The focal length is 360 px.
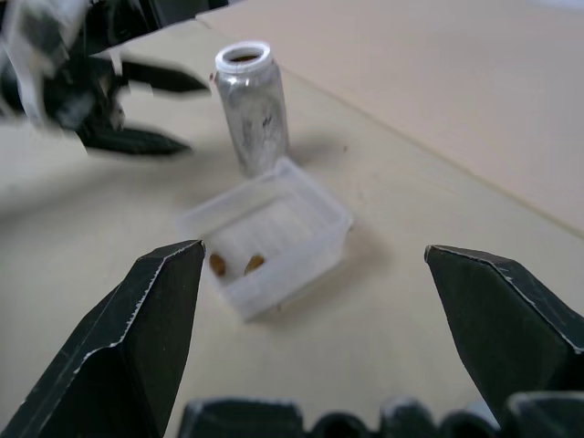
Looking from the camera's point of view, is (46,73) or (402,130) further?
(402,130)

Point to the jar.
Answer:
(252, 108)

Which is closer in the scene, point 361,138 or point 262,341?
point 262,341

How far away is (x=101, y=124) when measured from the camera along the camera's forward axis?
0.964 ft

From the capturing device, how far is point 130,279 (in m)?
0.070

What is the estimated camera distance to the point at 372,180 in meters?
0.315

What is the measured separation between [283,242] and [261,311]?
6.0 centimetres

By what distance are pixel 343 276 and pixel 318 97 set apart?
25.6cm

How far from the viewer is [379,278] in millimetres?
244

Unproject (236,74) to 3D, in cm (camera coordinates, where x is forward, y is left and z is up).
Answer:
(28.0, 3.9, 11.2)

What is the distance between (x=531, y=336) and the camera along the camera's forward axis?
0.210ft

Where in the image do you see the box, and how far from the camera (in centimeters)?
(265,233), 28.8 centimeters

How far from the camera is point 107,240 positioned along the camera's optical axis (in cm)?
30.6

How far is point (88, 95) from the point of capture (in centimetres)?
27.7

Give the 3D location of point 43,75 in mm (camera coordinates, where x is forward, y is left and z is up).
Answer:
(251, 171, 100)

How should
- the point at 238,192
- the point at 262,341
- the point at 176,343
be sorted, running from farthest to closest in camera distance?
the point at 238,192 > the point at 262,341 > the point at 176,343

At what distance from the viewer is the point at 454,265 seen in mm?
88

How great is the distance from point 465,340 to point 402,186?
9.11 inches

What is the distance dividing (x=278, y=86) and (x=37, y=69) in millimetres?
173
